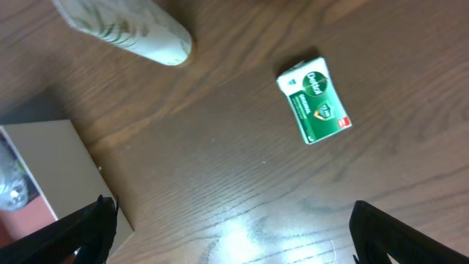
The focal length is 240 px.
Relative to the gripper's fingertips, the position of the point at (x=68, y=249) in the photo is lower.
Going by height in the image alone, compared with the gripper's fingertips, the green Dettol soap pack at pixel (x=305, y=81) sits higher.
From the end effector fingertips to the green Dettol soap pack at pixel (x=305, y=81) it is 0.21 m.
